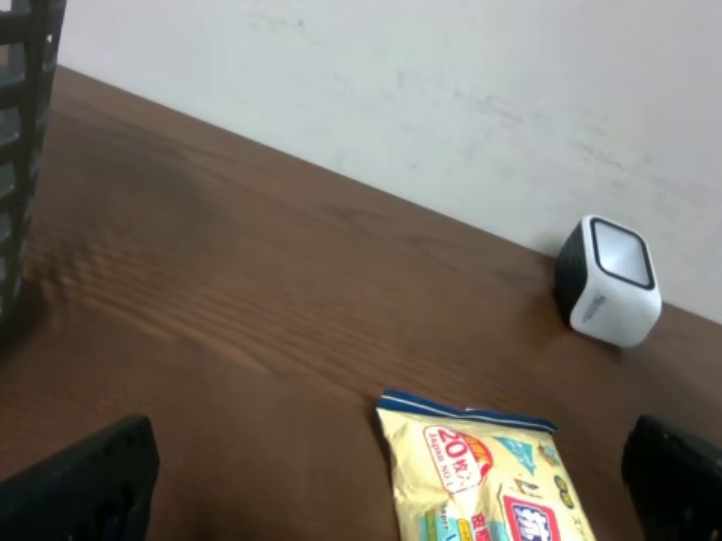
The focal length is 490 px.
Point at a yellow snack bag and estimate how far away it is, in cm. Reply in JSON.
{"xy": [482, 481], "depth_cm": 25.8}
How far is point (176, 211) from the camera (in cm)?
41.9
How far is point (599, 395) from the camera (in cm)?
42.8
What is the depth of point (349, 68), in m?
0.546
